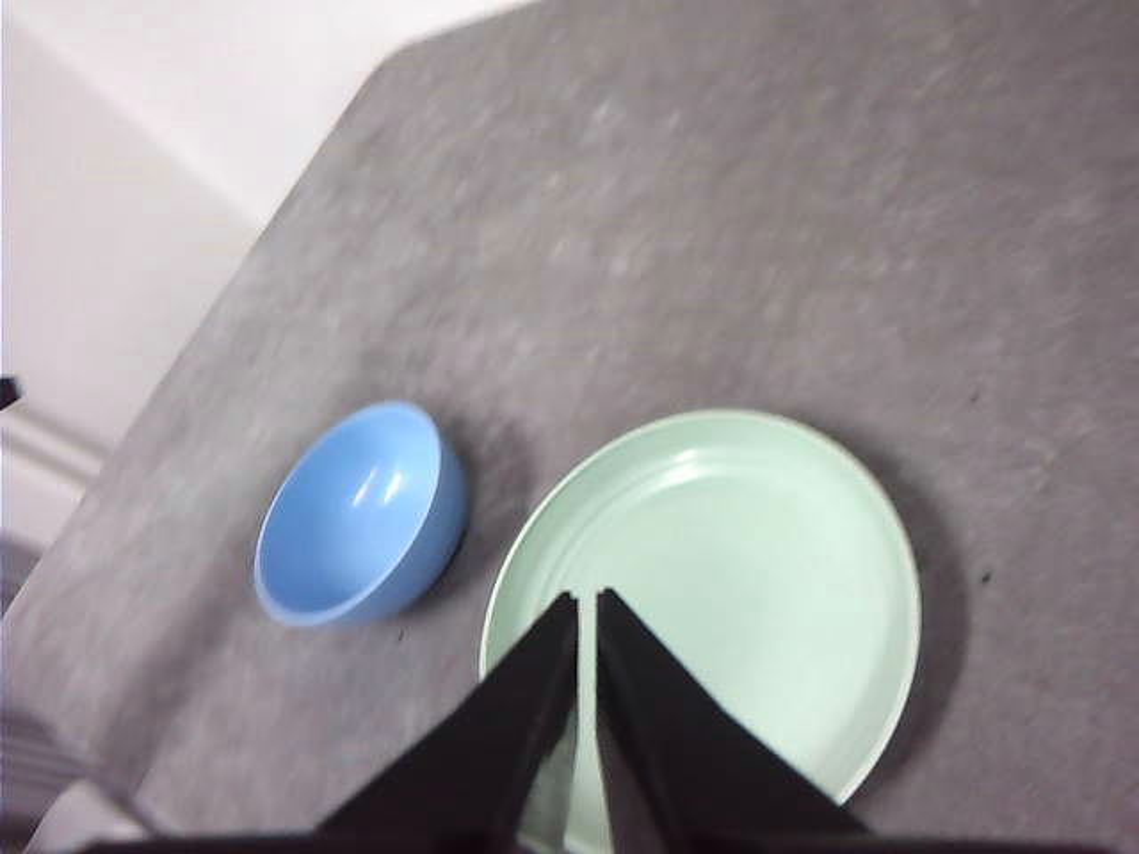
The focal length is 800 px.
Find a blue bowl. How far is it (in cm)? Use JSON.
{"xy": [362, 525], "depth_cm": 50.9}
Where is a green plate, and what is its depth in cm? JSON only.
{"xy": [741, 532], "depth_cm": 37.1}
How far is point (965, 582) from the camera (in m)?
0.310
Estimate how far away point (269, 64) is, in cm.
97.5
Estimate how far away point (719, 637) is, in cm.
34.8
